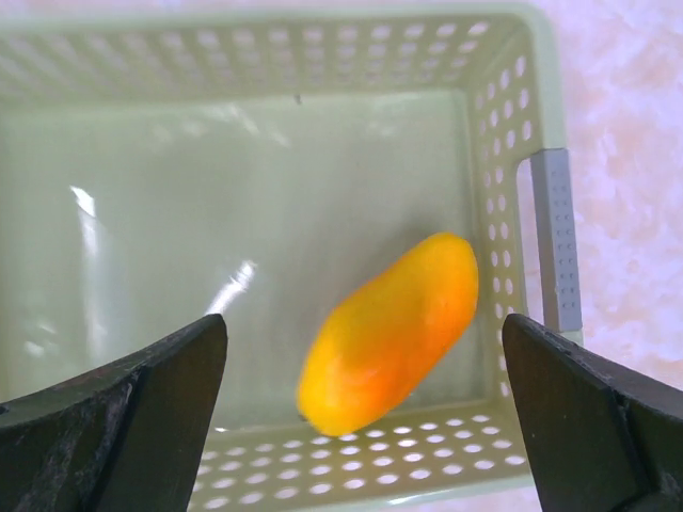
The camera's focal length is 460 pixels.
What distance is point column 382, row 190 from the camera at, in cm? 27.2 cm
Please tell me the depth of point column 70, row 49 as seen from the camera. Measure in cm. 21.3 cm
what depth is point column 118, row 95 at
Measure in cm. 25.9 cm
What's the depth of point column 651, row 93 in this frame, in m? 0.277 m
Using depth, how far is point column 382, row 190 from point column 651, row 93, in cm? 18.5 cm
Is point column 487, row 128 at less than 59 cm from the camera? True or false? true
